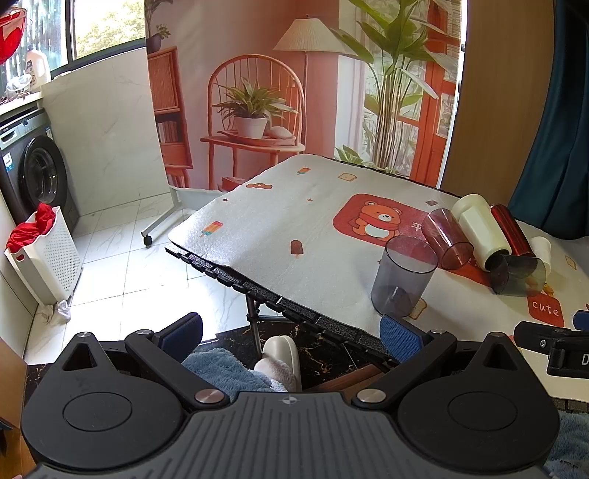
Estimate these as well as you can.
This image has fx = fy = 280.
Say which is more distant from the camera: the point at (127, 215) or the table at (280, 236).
The point at (127, 215)
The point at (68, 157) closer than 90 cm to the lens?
No
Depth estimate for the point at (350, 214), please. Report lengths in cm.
Around 53.3 cm
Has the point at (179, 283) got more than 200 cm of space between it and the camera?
No
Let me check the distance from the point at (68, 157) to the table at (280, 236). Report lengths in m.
Around 1.689 m
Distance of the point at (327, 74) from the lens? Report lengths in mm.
Around 751 mm
